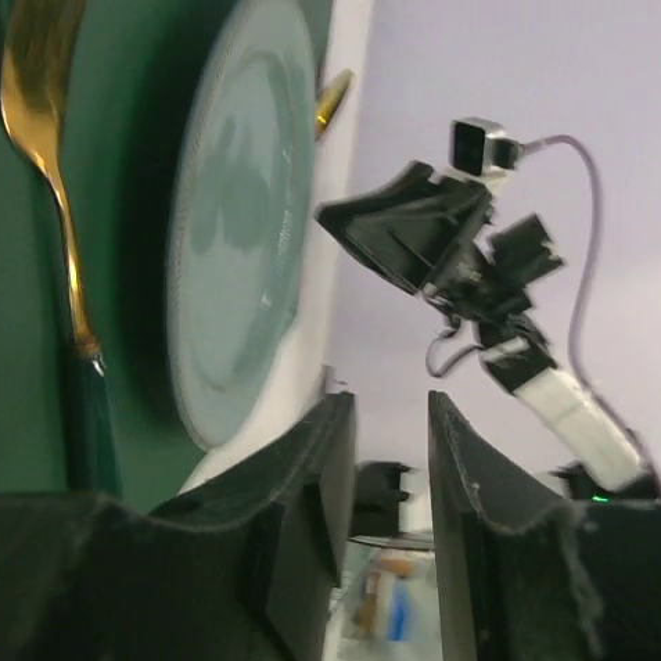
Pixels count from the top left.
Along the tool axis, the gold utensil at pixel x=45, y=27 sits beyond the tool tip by 4.6 centimeters.
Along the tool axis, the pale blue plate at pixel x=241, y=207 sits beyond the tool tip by 13.9 centimeters.
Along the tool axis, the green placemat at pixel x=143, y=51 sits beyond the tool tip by 8.9 centimeters.
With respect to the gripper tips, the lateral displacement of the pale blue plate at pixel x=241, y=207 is 8.1 centimeters to the left.
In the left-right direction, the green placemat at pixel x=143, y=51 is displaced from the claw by 7.8 centimeters to the left.
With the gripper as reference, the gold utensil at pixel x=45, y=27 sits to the left.
